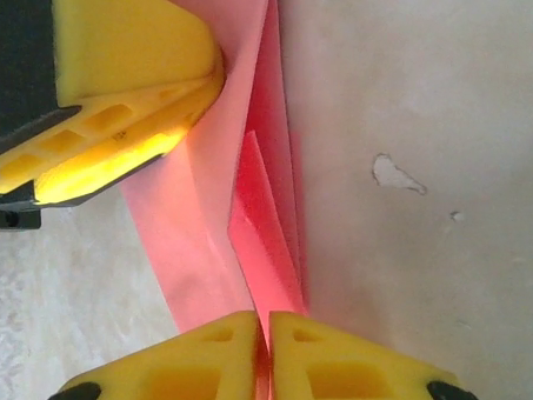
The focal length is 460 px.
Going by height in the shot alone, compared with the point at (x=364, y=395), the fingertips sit higher.
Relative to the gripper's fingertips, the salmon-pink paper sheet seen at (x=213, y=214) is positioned 0.01 meters left, 0.00 meters up and 0.04 meters forward.
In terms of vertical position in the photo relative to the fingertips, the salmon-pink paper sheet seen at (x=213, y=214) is further up.
